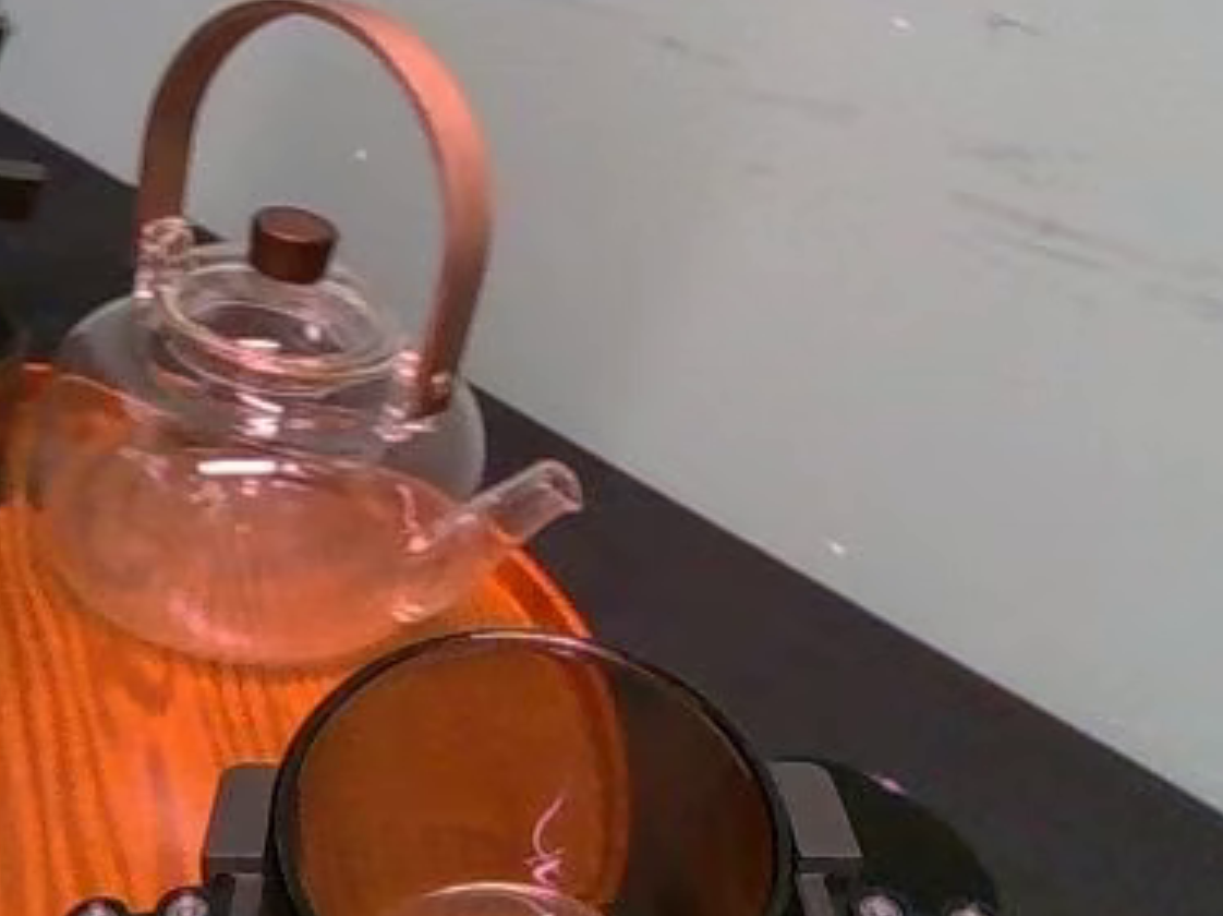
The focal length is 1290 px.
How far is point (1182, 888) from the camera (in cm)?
39.7
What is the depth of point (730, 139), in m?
0.522
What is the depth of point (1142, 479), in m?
0.447
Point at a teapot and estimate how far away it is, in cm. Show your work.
Pixel: (256, 466)
Opposite edges: (180, 54), (346, 653)
Size in pixels = √((346 - 180)² + (653 - 54)²) = 622 px
True size ≈ 18.7 cm
Distance = focal length · true size / size in pixels = 1290 · 18.7 / 622 = 38.8 cm
